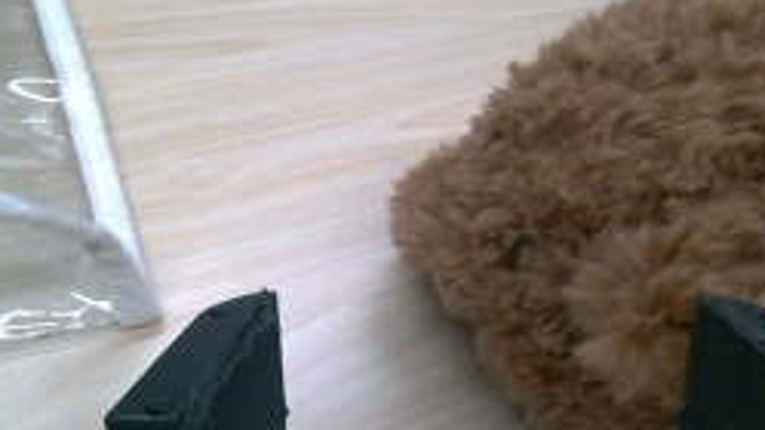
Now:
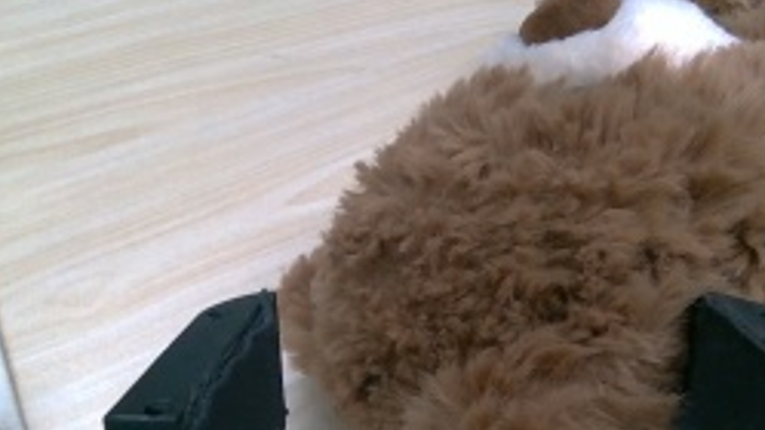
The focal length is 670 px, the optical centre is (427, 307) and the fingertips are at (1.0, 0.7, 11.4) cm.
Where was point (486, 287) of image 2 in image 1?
[666, 149]
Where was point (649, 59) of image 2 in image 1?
out of view
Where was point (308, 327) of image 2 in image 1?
[438, 213]
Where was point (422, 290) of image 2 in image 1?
[596, 155]
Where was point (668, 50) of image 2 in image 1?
out of view
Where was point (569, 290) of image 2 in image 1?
[756, 149]
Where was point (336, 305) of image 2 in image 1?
[495, 175]
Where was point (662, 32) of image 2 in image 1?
out of view
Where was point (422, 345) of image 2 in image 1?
[592, 204]
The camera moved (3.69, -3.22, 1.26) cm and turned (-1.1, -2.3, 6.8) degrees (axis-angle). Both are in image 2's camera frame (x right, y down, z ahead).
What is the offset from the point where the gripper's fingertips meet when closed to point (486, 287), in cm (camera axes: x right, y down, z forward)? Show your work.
Match in image 1: (666, 149)
Lens distortion: small
Without the rotation = (666, 149) rotated by (1.1, 2.3, -6.8) degrees = (676, 104)
Shift in x = 676 - 486 = 190 px
Pixels from centre = 676 - 427 = 249 px
Depth = (focal length * move right - pixels from centre * move ahead) / shift = (670 * 3.69 - 249 * 1.26) / 190 = (2472.3 - 313.74) / 190 = 2158.56 / 190 = 11.4 cm
Right of the camera = (x - centre x) * depth / focal length = (486 - 427) * 11.4 / 670 = 1.0 cm
Down from the camera = (y - centre y) * depth / focal length = (287 - 307) * 11.4 / 670 = -0.3 cm
Offset = (right, down, depth) - fingertips = (1.0, -0.3, 11.4) - (1.0, 0.7, 11.4) = (0.0, -1.0, 0.0) cm
Between the fingers? maybe
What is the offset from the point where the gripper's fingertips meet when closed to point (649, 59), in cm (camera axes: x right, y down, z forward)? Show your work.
Match in image 1: out of view, so can't triangulate
Depth ≈ 11.3 cm
Right of the camera = (x - centre x) * depth / focal length = (649 - 427) * 11.3 / 670 = 3.7 cm
Down from the camera = (y - centre y) * depth / focal length = (59 - 307) * 11.3 / 670 = -4.2 cm
Offset = (right, down, depth) - fingertips = (3.7, -4.2, 11.3) - (1.0, 0.7, 11.4) = (2.7, -4.9, -0.1) cm
Between the fingers? no
